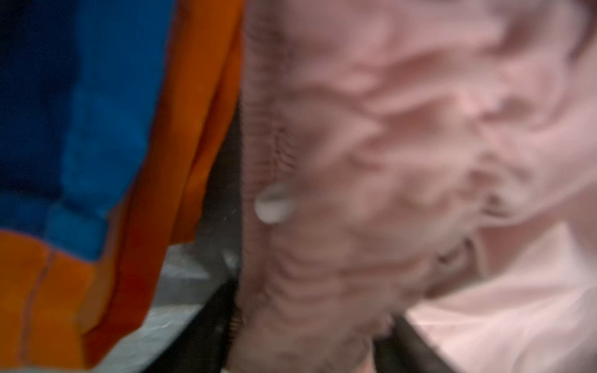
Depth-wise, of the surface at x=200, y=295 and the surface at x=229, y=60, the nearer is the surface at x=229, y=60.
Of the surface at x=180, y=288 and the surface at x=216, y=108, the shallower in depth is the surface at x=216, y=108.
Looking through the camera, the surface at x=385, y=338 is about 0.062 m away.
The distance from the camera to the surface at x=208, y=281 is 0.090 m.
The camera is separated from the surface at x=380, y=351 by 0.062 m.
